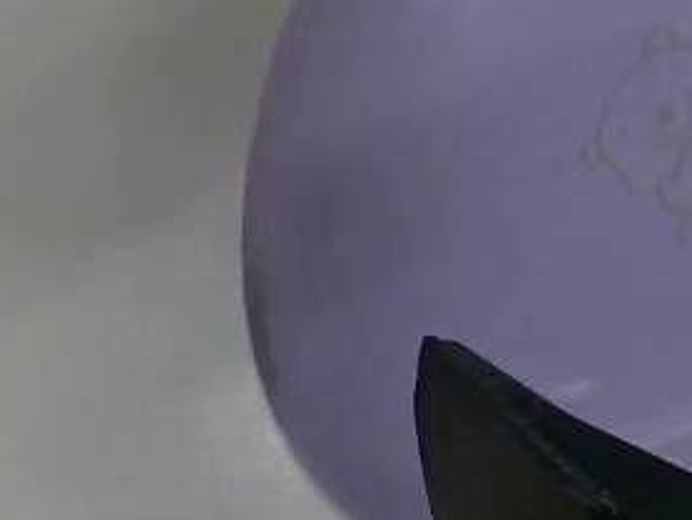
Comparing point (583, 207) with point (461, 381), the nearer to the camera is point (461, 381).
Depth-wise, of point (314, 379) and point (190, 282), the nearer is point (314, 379).
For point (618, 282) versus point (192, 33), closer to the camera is point (618, 282).
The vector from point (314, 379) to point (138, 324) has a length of 19.0cm.
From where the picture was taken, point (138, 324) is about 35.2cm away.
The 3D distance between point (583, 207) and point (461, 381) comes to 8.6cm.
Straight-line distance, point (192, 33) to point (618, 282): 19.9cm.
